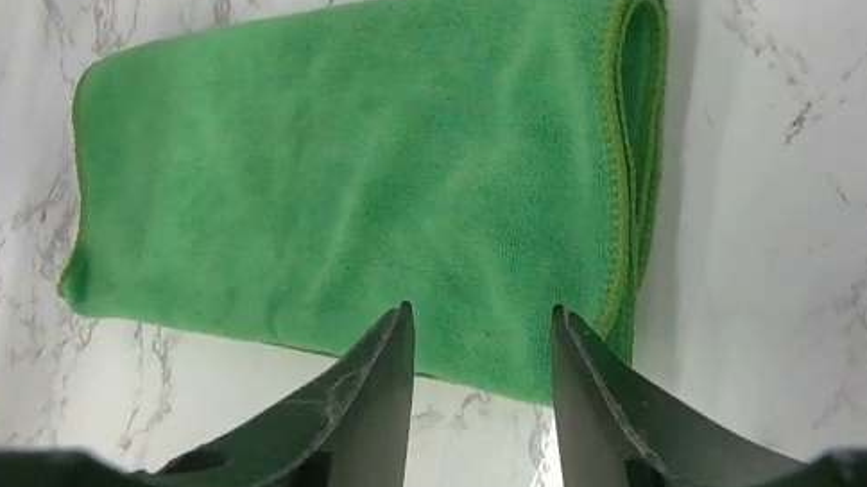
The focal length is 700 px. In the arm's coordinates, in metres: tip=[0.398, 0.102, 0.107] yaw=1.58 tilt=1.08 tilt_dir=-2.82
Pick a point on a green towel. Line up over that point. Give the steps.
Green towel: pixel (439, 149)
Where the gripper would land: (612, 326)
Error right in the picture ≈ -0.059 m
Error up in the picture ≈ 0.064 m
Picture right, in the arm's axes = (cos(yaw), sin(yaw)) = (cos(1.58), sin(1.58)) = (-0.009, 1.000)
Picture up, in the arm's axes = (-sin(yaw), cos(yaw)) = (-1.000, -0.009)
Move = error right · picture right + error up · picture up = -0.059 · (-0.009, 1.000) + 0.064 · (-1.000, -0.009) = (-0.063, -0.060) m
Goal = tip + move = (0.398, 0.102) + (-0.063, -0.060) = (0.335, 0.042) m
Length of the move = √((-0.063)² + (-0.060)²) = 0.087 m
Lined up before moving (within 0.02 m)? 0.087 ≥ 0.02, so no
